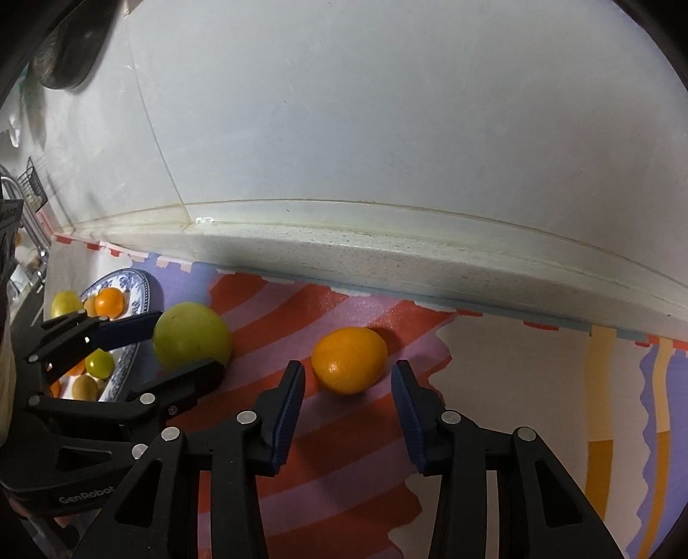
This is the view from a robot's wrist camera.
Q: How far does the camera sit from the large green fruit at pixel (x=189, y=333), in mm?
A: 121mm
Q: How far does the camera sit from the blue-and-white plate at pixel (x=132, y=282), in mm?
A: 205mm
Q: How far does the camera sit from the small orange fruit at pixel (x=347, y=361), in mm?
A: 116mm
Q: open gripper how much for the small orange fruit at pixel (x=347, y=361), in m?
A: 0.036m
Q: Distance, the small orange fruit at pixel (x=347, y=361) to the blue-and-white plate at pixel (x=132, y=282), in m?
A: 0.242m
